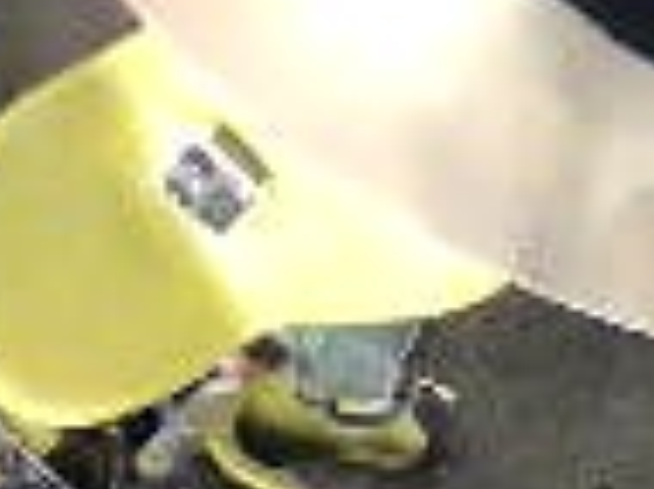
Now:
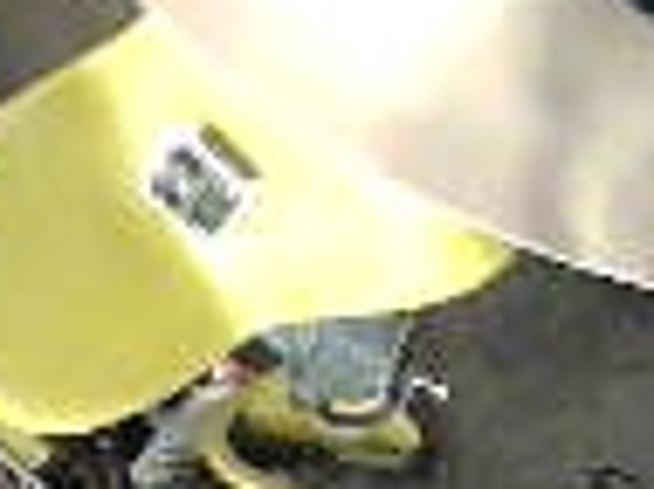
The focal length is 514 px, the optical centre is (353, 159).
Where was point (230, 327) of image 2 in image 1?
[236, 327]
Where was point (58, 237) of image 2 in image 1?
[69, 231]
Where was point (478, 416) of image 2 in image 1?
[482, 424]
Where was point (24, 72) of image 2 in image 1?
[44, 64]
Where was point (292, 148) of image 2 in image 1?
[302, 152]
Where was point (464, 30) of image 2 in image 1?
[454, 61]
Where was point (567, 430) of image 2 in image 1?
[568, 445]
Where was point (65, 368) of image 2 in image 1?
[70, 361]
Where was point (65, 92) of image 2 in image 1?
[82, 87]
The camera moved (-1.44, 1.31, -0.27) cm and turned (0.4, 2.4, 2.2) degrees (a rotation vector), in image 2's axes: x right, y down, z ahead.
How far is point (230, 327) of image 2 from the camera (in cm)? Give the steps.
Same point in image 1: (236, 327)
Lens distortion: too large to triangulate
Estimated depth ≈ 77.4 cm
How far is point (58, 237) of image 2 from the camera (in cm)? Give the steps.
Same point in image 1: (69, 231)
Lens distortion: too large to triangulate
Estimated depth ≈ 65.2 cm
